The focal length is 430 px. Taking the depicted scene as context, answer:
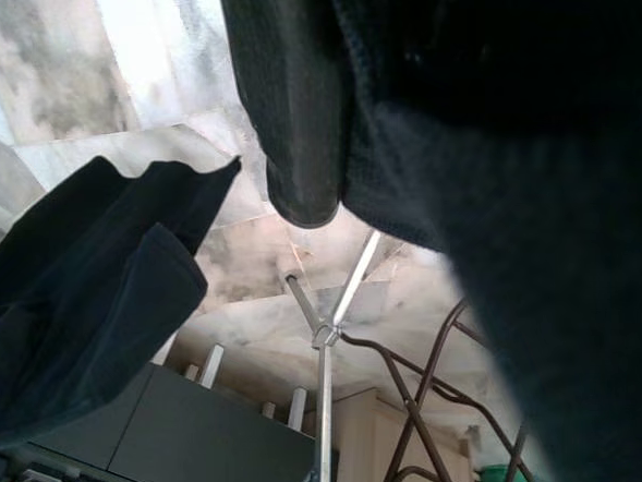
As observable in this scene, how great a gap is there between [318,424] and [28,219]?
0.638 metres

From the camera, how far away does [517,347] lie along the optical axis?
65 millimetres

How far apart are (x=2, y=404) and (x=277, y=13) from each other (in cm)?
53.4

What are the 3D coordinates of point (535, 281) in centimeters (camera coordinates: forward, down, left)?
(6.1, 0.6, -3.0)

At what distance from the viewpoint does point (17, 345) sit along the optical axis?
489 mm

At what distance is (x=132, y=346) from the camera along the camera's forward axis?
484 mm

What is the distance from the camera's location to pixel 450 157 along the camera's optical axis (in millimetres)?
68

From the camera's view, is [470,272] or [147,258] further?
[147,258]

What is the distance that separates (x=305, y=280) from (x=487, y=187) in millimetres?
1246

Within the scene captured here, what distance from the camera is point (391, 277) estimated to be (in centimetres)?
122.4

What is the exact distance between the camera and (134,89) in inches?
36.50

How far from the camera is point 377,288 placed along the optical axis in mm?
1269

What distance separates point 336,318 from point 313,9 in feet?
2.985

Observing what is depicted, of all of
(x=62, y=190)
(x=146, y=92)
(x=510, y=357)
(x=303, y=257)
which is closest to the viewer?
(x=510, y=357)

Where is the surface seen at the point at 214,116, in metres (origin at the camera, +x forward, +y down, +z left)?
(0.942, -0.272, 0.233)

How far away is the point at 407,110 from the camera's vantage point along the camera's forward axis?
7.4 centimetres

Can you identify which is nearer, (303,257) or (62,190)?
(62,190)

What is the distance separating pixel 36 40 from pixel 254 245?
68.2cm

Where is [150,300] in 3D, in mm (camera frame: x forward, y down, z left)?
(524, 73, 208)

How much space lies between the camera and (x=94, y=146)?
3.465ft

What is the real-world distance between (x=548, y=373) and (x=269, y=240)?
1.151m

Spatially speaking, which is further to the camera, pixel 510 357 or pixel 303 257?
pixel 303 257

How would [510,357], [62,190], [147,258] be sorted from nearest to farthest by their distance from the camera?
[510,357]
[147,258]
[62,190]
